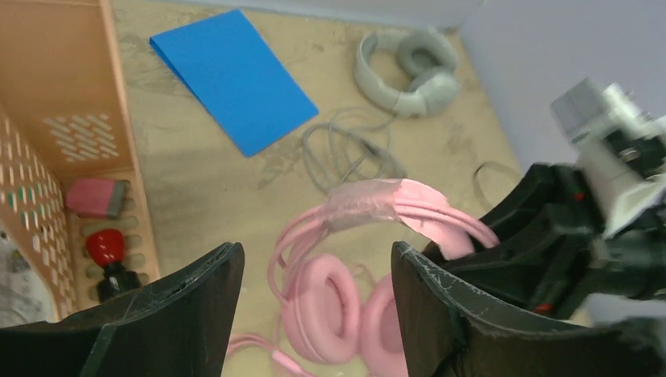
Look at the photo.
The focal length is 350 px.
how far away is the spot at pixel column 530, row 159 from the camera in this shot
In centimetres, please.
Approximately 74.6 centimetres
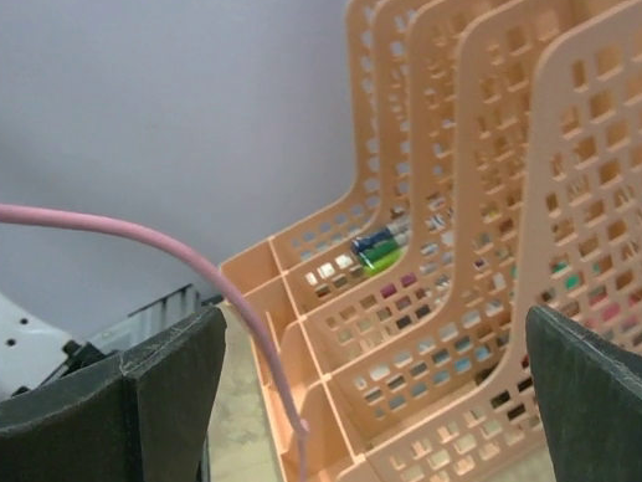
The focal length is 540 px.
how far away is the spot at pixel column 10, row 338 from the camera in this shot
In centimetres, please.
Approximately 42.6 centimetres
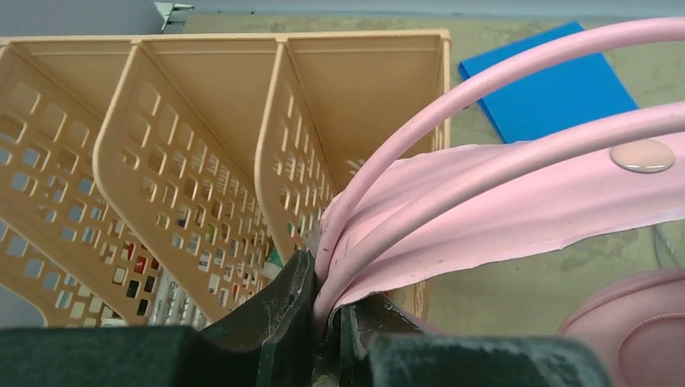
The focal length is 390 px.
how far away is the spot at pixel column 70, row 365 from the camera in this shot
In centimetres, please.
Approximately 3.2 centimetres
